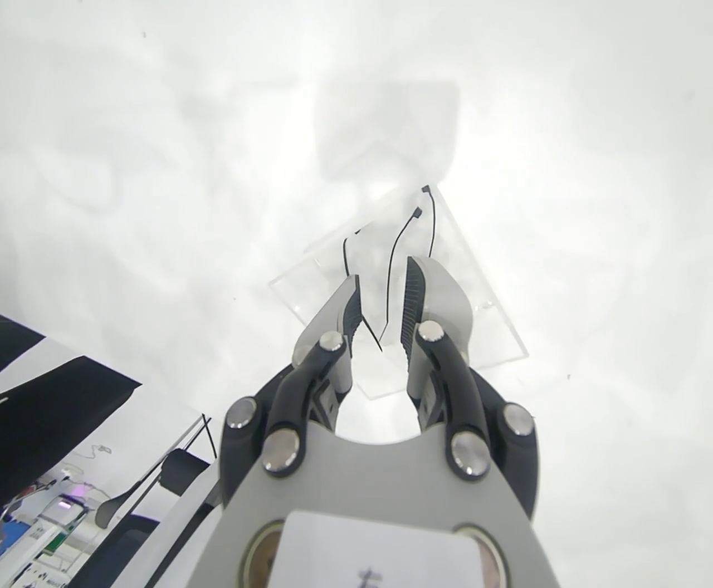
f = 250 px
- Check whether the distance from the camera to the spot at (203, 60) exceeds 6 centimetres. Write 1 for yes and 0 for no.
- 1
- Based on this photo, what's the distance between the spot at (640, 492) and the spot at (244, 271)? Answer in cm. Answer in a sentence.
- From the spot at (640, 492) to the spot at (244, 271) it is 36 centimetres.
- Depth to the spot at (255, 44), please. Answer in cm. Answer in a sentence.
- The depth of the spot at (255, 44) is 11 centimetres.
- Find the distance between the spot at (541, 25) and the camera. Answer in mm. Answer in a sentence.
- The spot at (541, 25) is at a depth of 95 millimetres.
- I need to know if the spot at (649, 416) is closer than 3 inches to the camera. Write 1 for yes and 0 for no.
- 0
